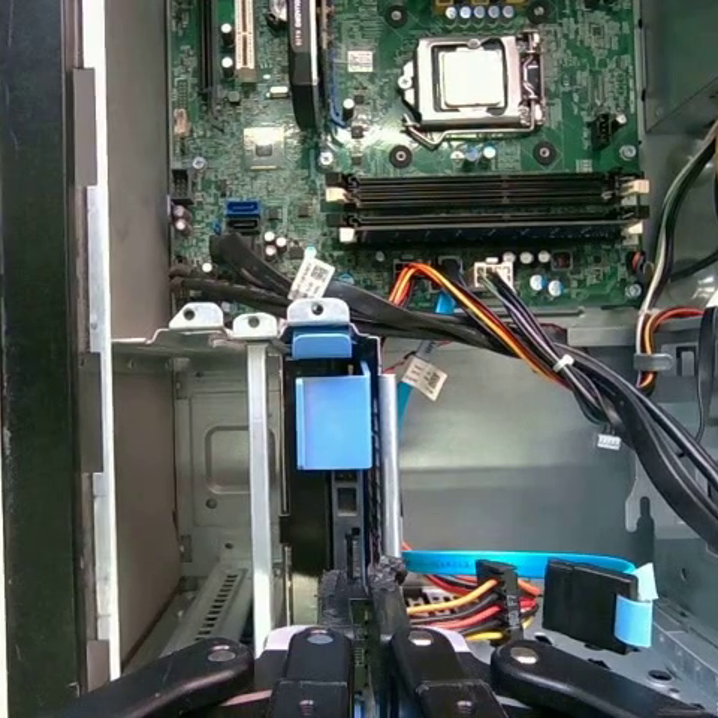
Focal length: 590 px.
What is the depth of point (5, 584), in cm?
14.9
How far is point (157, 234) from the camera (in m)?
0.285
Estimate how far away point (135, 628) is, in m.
0.220
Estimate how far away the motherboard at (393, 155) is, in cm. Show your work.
Actual span: about 24.3 cm
Endpoints: (172, 155), (637, 155)
Span in pixels = 637 - 172 = 465 px
Depth = focal length * actual span / span in pixels = 590 * 24.3 / 465 = 30.8 cm
